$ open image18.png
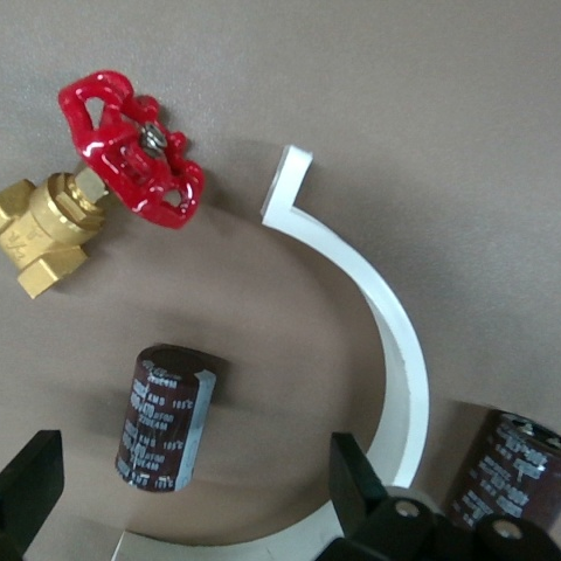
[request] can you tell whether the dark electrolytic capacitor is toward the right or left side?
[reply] left
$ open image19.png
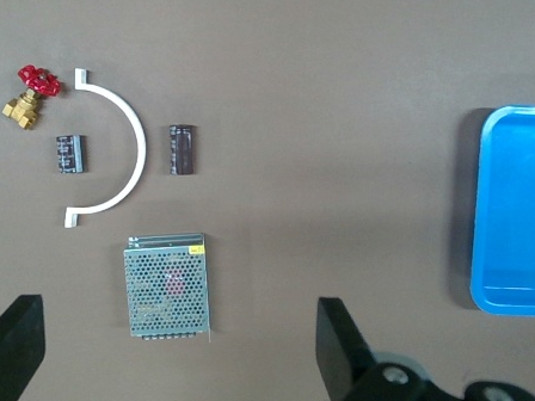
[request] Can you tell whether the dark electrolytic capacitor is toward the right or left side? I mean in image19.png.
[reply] left
